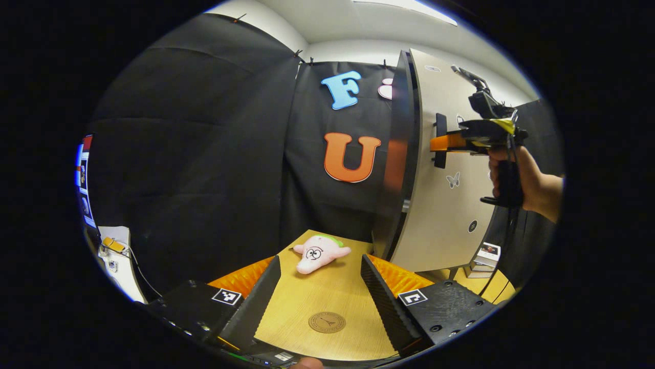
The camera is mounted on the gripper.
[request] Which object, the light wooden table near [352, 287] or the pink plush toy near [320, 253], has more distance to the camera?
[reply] pink plush toy
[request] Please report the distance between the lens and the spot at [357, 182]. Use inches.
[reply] 32.6
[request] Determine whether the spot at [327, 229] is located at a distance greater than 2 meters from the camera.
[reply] No
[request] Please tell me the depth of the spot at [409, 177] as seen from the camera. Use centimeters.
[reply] 35.1
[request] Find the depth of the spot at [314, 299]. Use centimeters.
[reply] 35.0
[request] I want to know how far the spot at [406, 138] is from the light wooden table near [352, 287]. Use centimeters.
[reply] 51.7
